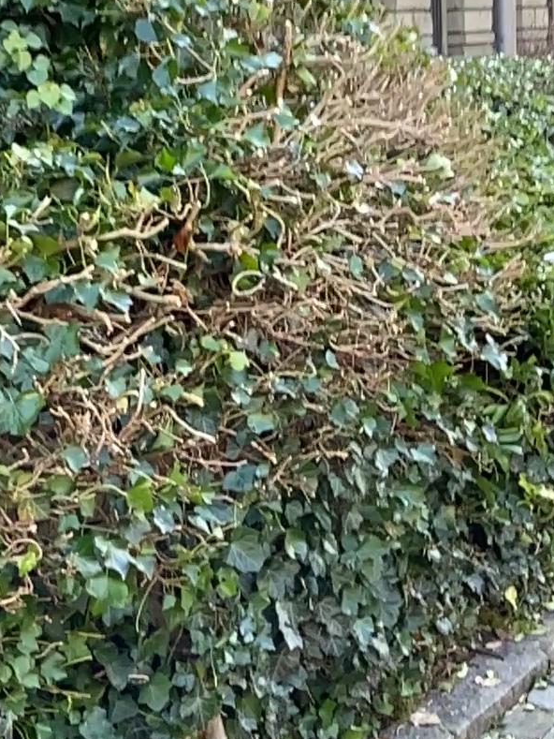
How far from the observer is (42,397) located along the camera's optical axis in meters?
2.44

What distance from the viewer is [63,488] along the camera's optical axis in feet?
8.07

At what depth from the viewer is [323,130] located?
3.46 meters

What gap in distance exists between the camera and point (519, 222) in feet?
14.3

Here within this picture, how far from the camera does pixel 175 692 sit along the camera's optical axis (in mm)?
2816

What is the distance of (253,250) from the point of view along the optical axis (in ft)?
10.0

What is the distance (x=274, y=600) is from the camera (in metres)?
3.08

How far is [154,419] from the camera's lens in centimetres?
271

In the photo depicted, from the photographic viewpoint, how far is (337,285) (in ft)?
10.6

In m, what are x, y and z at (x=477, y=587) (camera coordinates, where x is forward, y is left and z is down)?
(3.85, -0.52, 0.56)

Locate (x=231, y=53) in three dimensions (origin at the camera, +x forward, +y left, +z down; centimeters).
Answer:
(334, 10, -71)

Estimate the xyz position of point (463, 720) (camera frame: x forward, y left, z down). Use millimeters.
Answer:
(3573, -445, 836)
